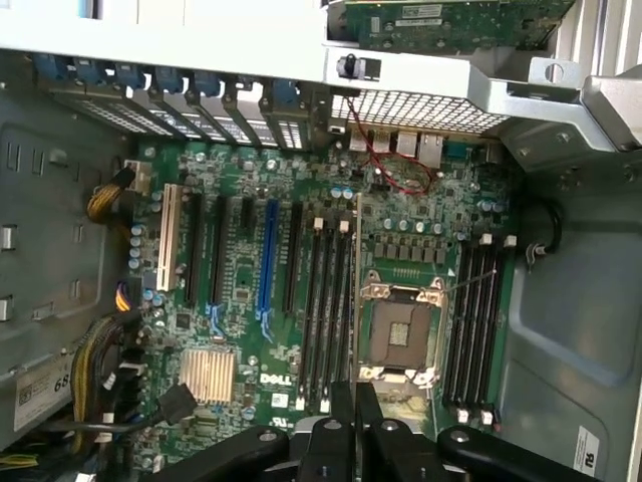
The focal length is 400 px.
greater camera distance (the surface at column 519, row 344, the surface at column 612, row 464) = surface at column 519, row 344
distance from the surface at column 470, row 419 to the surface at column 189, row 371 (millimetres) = 241
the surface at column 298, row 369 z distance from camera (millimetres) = 335
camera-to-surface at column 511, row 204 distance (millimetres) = 331
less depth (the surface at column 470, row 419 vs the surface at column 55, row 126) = surface at column 55, row 126
